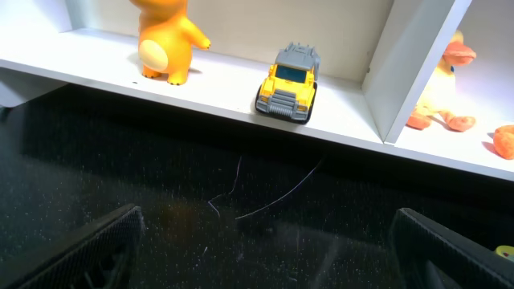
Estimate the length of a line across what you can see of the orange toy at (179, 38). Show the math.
Actual size ≈ 8.1 cm
Edge pixels: (138, 45), (204, 35)
Size in the image = sqrt((204 - 138)^2 + (45 - 35)^2) = 67 px
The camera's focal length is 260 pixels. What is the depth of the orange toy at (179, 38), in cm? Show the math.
Distance from the camera = focal length * actual size / size in the image = 260 * 8.1 / 67 = 31.4 cm
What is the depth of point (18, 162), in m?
0.32
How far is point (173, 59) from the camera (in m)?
0.31
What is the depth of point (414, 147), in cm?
28.2
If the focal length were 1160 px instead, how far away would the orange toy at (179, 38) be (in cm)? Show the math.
Distance from the camera = focal length * actual size / size in the image = 1160 * 8.1 / 67 = 140.2 cm
